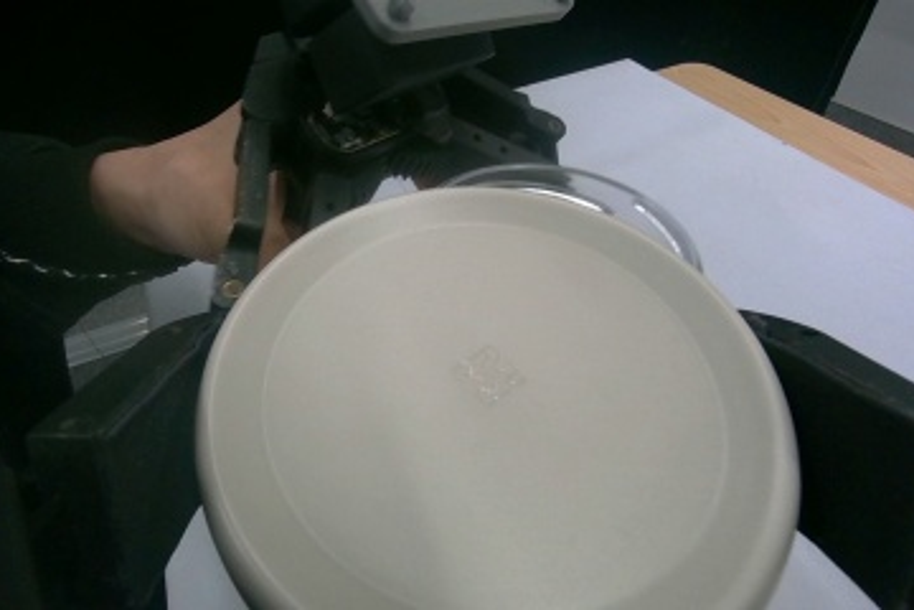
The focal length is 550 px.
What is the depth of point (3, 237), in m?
0.231
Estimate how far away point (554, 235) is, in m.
0.089
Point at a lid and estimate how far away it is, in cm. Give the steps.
Position in the image: (498, 407)
Edges: (201, 397), (783, 397)
Span in pixels = 783 - 201 = 582 px
Actual span: about 7.7 cm
Depth = focal length * actual span / span in pixels = 550 * 7.7 / 582 = 7.3 cm
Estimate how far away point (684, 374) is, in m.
0.076
